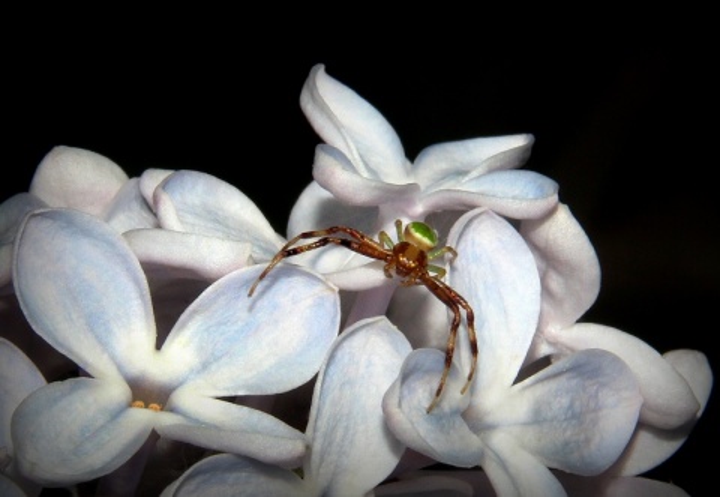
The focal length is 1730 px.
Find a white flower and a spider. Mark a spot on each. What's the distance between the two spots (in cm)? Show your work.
White flower: pixel (168, 377), depth ≈ 9.9 cm
Spider: pixel (404, 268), depth ≈ 10.3 cm
Offset in the image plane ≈ 1.5 cm
Depth offset = 10.3 − 9.9 = 0.4 cm
Distance = √(offset in the image plane² + depth offset²) = √(1.5² + 0.4²) = 1.6 cm
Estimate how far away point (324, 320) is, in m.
0.096
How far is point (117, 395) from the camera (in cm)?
9.6
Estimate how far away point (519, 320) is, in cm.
10.4
